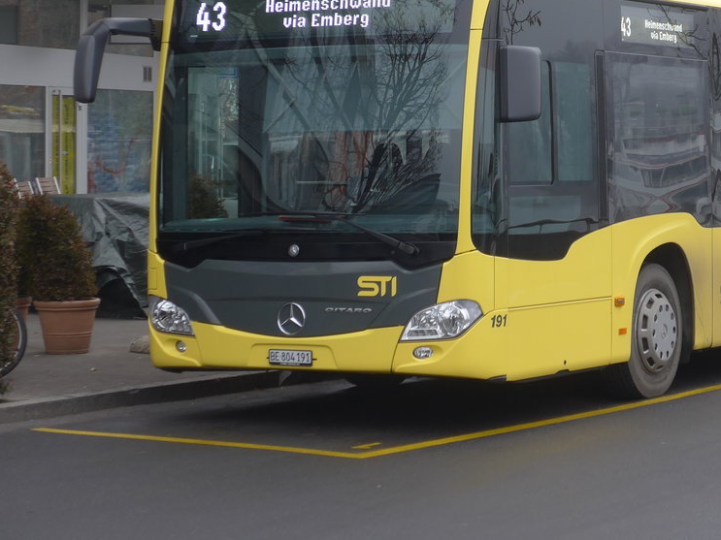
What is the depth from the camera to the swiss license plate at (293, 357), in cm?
1506.2
